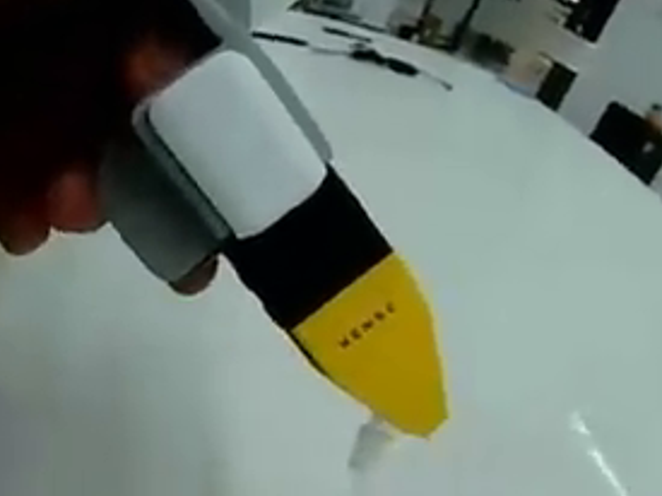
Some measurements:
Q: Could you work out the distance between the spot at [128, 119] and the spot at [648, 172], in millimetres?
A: I'd say 2457 mm.
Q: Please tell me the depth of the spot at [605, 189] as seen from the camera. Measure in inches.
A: 34.4 in from the camera.
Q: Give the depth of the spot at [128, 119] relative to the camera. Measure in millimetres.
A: Approximately 90 mm.
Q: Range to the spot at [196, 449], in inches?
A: That's 7.2 in.
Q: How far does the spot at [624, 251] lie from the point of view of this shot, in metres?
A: It's about 0.593 m away.
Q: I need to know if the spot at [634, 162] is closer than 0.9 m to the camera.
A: nope
